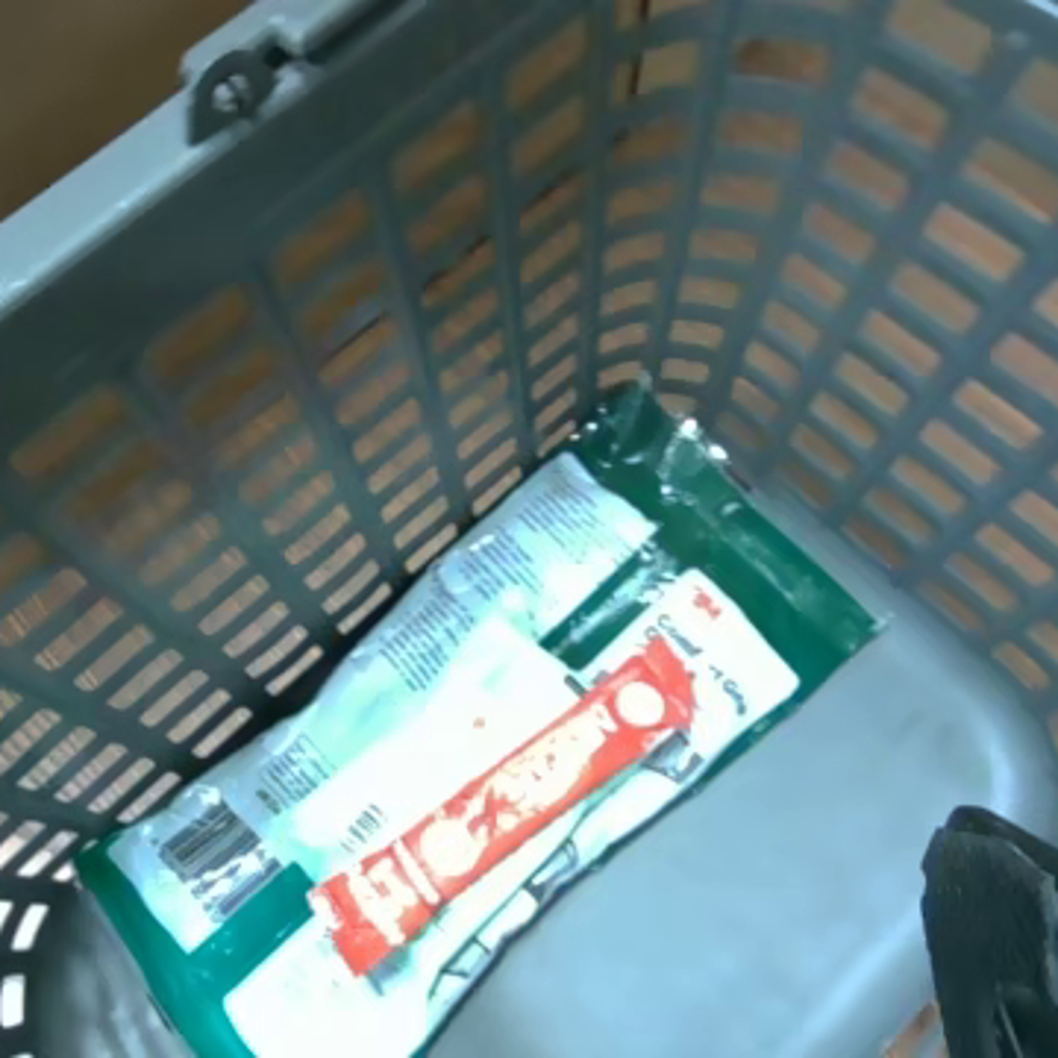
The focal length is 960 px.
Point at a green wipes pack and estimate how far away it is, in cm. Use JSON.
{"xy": [624, 553], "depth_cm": 37.6}
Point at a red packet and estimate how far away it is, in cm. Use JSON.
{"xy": [383, 897], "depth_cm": 31.9}
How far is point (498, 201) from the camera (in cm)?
25.4
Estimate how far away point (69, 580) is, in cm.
24.1
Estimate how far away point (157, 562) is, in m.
0.263
